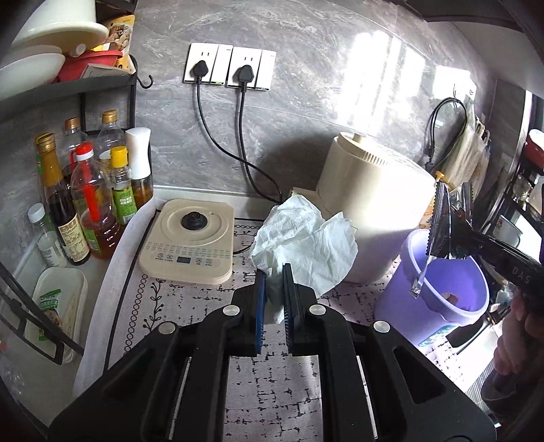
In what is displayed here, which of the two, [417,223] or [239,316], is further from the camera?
[417,223]

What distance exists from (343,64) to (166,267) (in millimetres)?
534

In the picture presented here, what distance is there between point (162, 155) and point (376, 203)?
44.9 cm

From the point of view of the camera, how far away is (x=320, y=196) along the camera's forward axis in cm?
38.5

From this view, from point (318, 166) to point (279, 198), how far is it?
0.126 m

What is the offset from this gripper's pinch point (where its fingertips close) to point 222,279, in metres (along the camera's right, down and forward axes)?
(-0.080, 0.065, 0.195)

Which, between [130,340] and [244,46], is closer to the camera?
[130,340]

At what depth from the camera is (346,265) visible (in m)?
0.145

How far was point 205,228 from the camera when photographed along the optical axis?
41.0cm

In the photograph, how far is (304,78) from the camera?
36.4 cm

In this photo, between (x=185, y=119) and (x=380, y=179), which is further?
(x=185, y=119)

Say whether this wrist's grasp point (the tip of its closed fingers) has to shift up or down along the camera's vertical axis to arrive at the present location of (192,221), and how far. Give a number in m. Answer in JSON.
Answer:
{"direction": "up", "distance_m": 0.028}

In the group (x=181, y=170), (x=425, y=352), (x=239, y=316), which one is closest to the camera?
(x=239, y=316)

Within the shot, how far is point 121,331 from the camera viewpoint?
218 mm

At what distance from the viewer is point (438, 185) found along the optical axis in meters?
0.137

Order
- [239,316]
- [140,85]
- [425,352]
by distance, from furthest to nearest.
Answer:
[140,85]
[425,352]
[239,316]

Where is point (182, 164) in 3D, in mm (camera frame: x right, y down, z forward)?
(-204, -124, 440)

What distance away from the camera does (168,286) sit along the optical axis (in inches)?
12.26

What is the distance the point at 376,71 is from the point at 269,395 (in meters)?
0.646

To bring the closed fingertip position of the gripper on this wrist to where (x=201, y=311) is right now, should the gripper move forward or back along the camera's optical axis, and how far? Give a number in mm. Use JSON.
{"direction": "forward", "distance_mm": 160}

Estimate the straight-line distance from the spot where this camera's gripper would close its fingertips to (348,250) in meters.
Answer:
0.063

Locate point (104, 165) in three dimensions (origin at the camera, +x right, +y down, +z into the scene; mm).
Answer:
(-322, -101, 300)

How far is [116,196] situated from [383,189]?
0.474 meters

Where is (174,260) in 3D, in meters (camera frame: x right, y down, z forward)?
(-0.166, 0.073, 0.327)

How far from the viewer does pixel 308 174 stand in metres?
0.499

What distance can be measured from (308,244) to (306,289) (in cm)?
4.5

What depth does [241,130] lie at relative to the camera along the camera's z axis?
418mm
